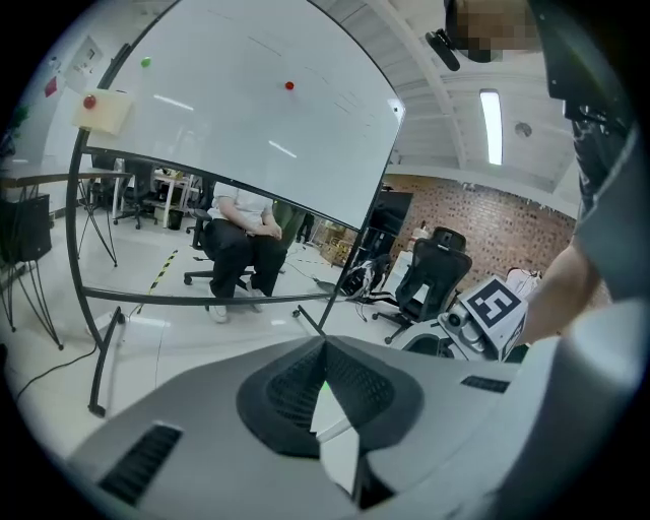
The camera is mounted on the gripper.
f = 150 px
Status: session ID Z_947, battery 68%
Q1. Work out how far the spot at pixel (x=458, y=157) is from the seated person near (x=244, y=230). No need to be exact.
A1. 392 centimetres

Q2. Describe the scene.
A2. This is a wide, fisheye view of a bright office or workshop with a white floor and a brick wall. A whiteboard on a black wheeled frame stands in front, with someone sitting behind it and another person close by on the right. Black office chairs and desks are visible in the background, and the gripper fills the bottom of the view.

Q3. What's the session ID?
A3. The session ID is Z_947.

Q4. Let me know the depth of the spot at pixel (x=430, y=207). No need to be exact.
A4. 304 centimetres

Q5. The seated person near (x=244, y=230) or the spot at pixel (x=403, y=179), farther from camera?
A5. the spot at pixel (x=403, y=179)

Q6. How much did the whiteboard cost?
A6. I can't tell the whiteboard's price from a photo.

